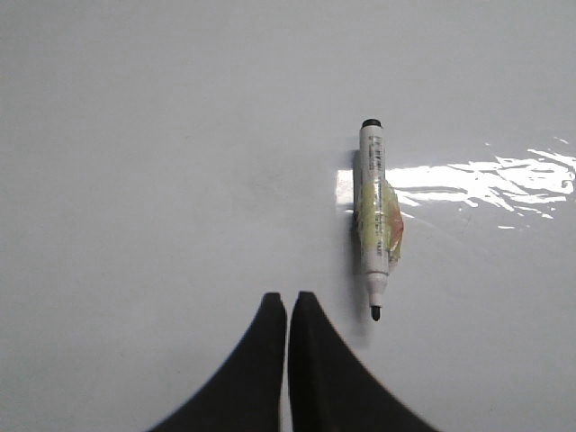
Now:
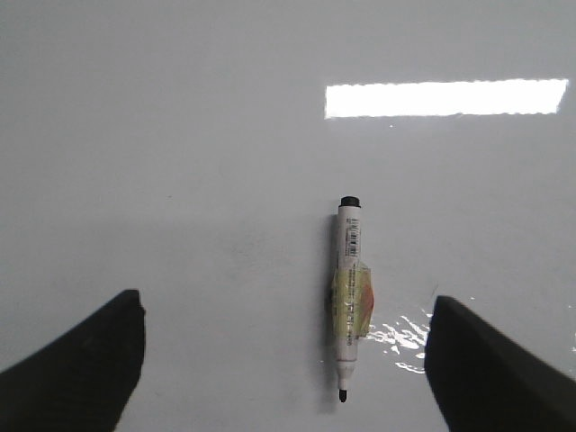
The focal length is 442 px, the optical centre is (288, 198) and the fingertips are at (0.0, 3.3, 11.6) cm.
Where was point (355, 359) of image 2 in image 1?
[388, 274]
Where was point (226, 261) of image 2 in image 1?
[243, 194]
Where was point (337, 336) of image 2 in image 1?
[365, 249]
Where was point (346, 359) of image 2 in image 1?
[378, 270]
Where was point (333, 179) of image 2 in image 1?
[353, 112]
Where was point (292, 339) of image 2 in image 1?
[316, 269]
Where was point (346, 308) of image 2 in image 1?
[373, 219]
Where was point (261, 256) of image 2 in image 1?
[280, 188]
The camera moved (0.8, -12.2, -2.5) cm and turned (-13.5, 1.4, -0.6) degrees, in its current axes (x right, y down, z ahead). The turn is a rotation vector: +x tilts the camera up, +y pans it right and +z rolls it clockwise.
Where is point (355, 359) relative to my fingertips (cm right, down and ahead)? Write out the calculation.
In image 1: (388, 274)
Lens distortion: small
With the camera's turn undone = (388, 274) rotated by (13.5, -1.4, 0.6) degrees = (375, 170)
Shift in y = 170 - 359 = -189 px
Pixels from centre = 170 - 198 = -28 px
Depth = (focal length * move down - pixels from centre * move ahead) / shift = (442 * (-12.2) - (-28) * (-2.5)) / (-189) = (-5392.4 - 70) / (-189) = -5462.4 / (-189) = 28.9 cm
Right of the camera = (x - centre x) * depth / focal length = (355 - 288) * 28.9 / 442 = 4.4 cm
Down from the camera = (y - centre y) * depth / focal length = (359 - 198) * 28.9 / 442 = 10.5 cm
Offset = (right, down, depth) - fingertips = (4.4, 10.5, 28.9) - (0.0, 3.3, 11.6) = (4.4, 7.2, 17.3) cm
Between the fingers? no
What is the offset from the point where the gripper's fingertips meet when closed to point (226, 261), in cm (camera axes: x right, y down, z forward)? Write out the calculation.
In image 1: (243, 194)
Lens distortion: small
With the camera's turn undone = (243, 194) rotated by (13.5, -1.4, 0.6) degrees = (231, 87)
Shift in y = 87 - 261 = -174 px
Pixels from centre = 87 - 198 = -111 px
Depth = (focal length * move down - pixels from centre * move ahead) / shift = (442 * (-12.2) - (-111) * (-2.5)) / (-174) = (-5392.4 - 277.5) / (-174) = -5669.9 / (-174) = 32.6 cm
Right of the camera = (x - centre x) * depth / focal length = (226 - 288) * 32.6 / 442 = -4.6 cm
Down from the camera = (y - centre y) * depth / focal length = (261 - 198) * 32.6 / 442 = 4.6 cm
Offset = (right, down, depth) - fingertips = (-4.6, 4.6, 32.6) - (0.0, 3.3, 11.6) = (-4.6, 1.3, 21.0) cm
Between the fingers? no
